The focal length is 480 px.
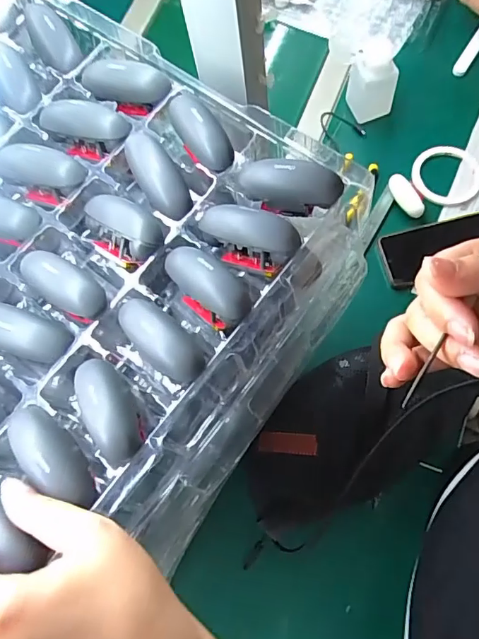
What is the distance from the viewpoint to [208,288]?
277 millimetres

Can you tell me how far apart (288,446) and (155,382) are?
26.9 cm

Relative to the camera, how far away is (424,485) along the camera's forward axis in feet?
1.880

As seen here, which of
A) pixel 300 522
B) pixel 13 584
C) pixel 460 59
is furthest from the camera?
pixel 460 59

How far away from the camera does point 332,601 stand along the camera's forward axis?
53.6cm

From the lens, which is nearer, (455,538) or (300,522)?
(455,538)

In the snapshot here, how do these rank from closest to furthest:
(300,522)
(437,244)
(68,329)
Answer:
(68,329) < (300,522) < (437,244)

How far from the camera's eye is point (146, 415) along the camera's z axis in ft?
0.978

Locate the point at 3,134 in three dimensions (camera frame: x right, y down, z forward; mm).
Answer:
(-160, -125, 337)

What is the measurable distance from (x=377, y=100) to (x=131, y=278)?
0.553 meters

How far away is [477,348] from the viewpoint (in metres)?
0.220

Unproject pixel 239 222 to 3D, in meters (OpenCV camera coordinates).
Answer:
(0.000, -0.058, 0.292)

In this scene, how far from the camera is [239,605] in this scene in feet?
1.750

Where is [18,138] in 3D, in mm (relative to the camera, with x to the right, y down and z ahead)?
(-148, -121, 333)

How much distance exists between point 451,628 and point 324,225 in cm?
29.5

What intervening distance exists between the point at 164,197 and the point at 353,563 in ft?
1.565

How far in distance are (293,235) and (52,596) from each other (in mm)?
214

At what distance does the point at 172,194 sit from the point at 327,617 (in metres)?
0.491

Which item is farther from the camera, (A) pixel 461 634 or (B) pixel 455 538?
(B) pixel 455 538

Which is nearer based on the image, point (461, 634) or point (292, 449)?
point (461, 634)

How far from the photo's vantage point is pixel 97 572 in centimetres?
20.4

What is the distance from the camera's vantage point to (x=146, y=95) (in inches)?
13.25

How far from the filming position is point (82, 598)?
0.637 ft
